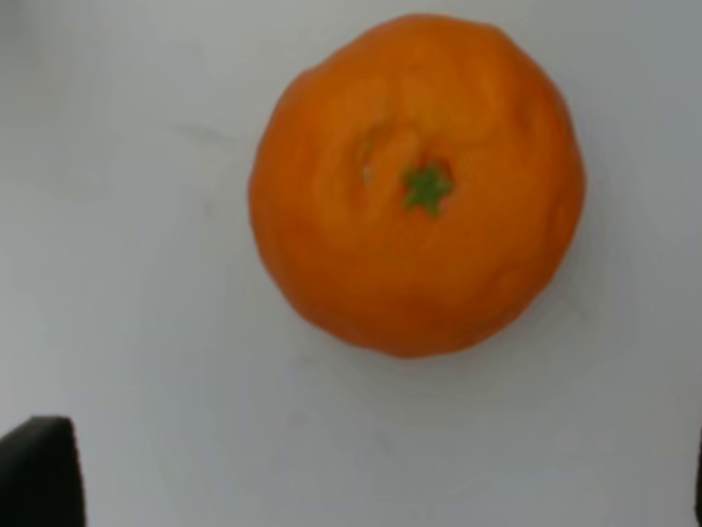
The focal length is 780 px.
Of the spot at (272, 481) and the tangerine near (417, 184), which is a longer way from the camera? Answer: the spot at (272, 481)
Quick one: depth of the spot at (284, 71)? Answer: about 20.7 cm
How far away does the spot at (305, 376) sit from the point where this was shot? Answer: about 21.2 cm
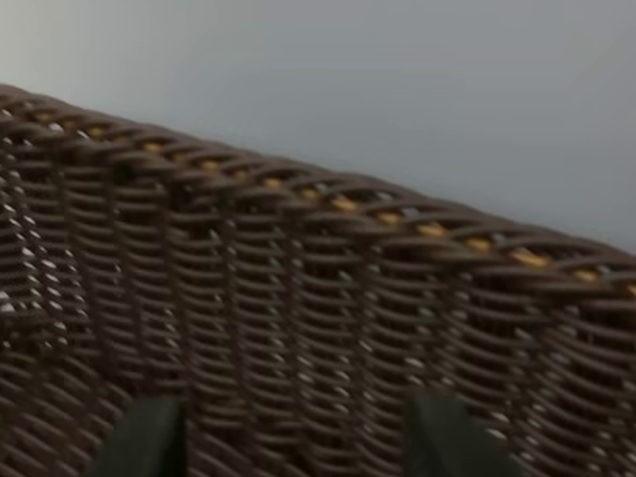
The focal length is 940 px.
Of the spot at (594, 185) and the spot at (21, 53), which is a longer way from the camera? Answer: the spot at (21, 53)
Quick one: depth of the weave near (311, 291)? Answer: about 29.1 cm
How far away does the spot at (468, 166) sit from the point where this was shot? Answer: about 28.5 cm
